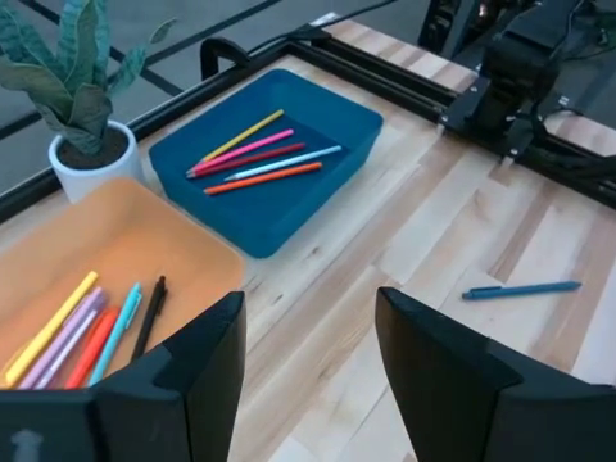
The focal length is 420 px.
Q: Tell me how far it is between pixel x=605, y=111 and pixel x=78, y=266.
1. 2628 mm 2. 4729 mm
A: 1. 2628 mm
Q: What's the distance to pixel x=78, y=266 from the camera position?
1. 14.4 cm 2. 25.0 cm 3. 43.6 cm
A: 3. 43.6 cm
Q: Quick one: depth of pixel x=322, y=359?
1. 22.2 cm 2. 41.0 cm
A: 2. 41.0 cm
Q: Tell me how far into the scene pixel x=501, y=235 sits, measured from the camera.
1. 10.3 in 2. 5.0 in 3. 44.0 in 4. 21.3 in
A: 4. 21.3 in
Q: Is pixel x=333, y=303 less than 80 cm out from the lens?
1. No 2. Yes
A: 2. Yes
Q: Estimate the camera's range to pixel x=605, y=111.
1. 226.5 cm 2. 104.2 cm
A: 1. 226.5 cm
